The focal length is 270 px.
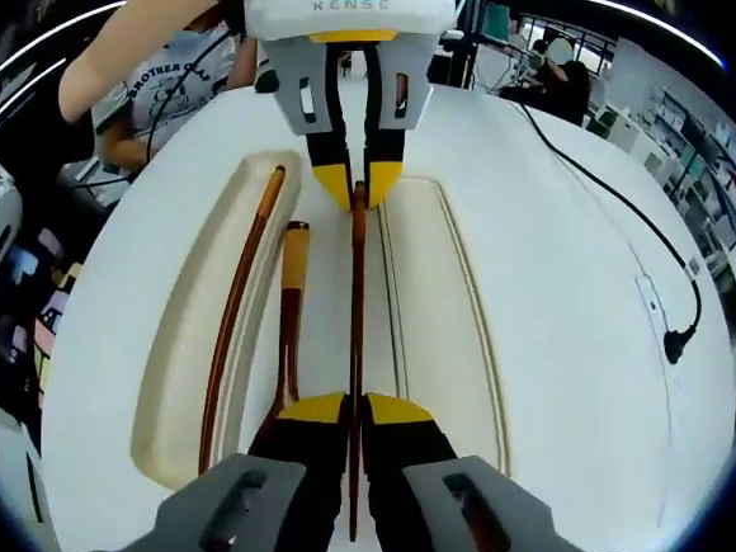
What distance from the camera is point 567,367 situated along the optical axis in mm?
130

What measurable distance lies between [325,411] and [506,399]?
0.321 ft

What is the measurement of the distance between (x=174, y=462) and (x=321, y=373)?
3.92 inches

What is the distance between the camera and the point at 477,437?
4.31 inches

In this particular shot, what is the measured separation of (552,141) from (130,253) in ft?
1.864

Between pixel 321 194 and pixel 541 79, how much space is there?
2193 millimetres

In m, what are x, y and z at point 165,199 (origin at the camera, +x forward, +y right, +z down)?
(0.196, -0.194, -0.074)

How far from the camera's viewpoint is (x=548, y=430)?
10.8 cm

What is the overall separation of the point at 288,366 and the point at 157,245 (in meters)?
0.152

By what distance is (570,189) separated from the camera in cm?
24.2

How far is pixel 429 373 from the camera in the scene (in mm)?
129

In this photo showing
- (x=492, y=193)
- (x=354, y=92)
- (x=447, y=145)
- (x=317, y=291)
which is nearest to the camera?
(x=317, y=291)

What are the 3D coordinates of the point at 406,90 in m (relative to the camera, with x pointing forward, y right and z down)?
(0.116, 0.021, -0.098)

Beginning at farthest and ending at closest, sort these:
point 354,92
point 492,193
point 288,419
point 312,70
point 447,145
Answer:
point 354,92, point 447,145, point 492,193, point 312,70, point 288,419

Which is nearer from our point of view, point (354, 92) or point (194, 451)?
point (194, 451)

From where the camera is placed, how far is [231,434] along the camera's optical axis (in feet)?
0.335

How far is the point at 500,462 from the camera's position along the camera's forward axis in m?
0.100

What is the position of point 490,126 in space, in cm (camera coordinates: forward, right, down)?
(30.8, 17.6, -21.1)

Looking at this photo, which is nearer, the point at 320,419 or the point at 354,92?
the point at 320,419

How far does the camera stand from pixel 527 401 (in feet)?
0.391

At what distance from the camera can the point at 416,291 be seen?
0.155 meters

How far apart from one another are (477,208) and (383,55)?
14.1cm

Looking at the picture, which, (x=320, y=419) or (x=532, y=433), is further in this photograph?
(x=532, y=433)
